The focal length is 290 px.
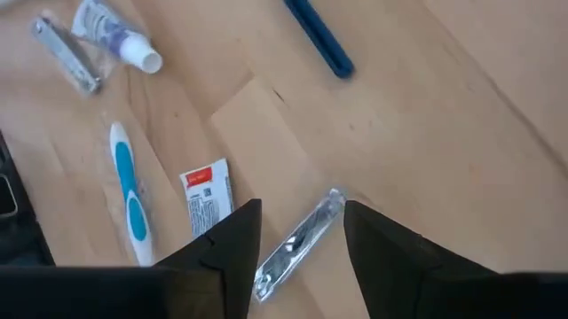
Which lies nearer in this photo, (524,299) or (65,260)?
(524,299)

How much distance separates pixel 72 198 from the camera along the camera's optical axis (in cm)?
23.9

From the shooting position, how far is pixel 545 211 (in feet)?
0.406

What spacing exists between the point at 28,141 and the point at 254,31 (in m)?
0.239

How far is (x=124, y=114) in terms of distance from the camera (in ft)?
0.709

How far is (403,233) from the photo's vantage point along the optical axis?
0.249ft

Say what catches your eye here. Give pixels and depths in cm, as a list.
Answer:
- white-and-red tube (205, 199): 18.0 cm
- toothbrush (129, 191): 20.2 cm
- metal nail clipper (296, 238): 16.3 cm

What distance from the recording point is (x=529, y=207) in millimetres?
126

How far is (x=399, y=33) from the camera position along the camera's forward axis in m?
0.145

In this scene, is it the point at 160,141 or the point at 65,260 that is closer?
the point at 160,141

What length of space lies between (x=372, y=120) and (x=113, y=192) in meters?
0.196

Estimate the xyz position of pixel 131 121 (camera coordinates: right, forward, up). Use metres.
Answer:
(-0.111, 0.213, 0.030)

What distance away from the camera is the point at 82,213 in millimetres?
234

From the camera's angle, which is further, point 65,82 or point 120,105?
point 65,82

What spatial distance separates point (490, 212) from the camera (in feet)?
0.430

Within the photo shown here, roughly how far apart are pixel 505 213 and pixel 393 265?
0.313ft

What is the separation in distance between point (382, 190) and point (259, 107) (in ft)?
0.277

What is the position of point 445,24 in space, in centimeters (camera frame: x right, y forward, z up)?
(7.9, 13.8, 6.6)
